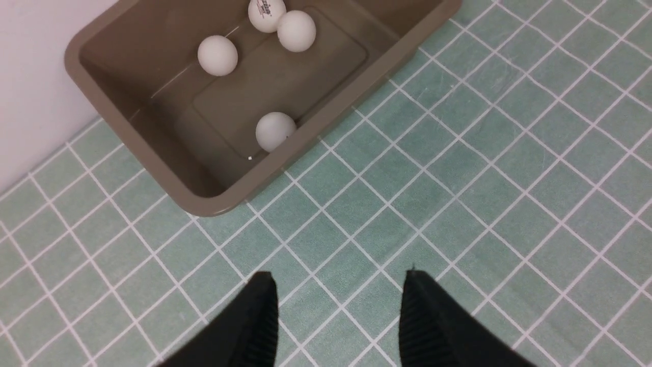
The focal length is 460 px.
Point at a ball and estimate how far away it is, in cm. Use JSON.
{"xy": [216, 52], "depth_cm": 45.4}
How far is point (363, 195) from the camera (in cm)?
42.7
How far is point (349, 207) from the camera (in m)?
0.425
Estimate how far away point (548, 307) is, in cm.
38.0
